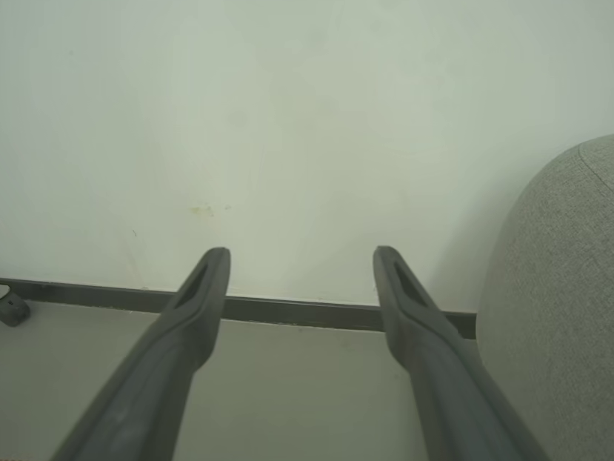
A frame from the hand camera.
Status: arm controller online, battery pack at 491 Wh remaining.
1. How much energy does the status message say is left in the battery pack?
491 Wh
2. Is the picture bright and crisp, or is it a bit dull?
It's a bit dull and soft, with muted, slightly greenish colours.
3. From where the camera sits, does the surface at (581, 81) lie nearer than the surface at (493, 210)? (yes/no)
yes
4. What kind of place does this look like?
Indoors, facing a wall
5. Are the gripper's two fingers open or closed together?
They are open, with a clear gap between them.
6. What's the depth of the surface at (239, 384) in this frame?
498 mm
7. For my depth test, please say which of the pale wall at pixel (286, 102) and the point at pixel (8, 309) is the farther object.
the point at pixel (8, 309)
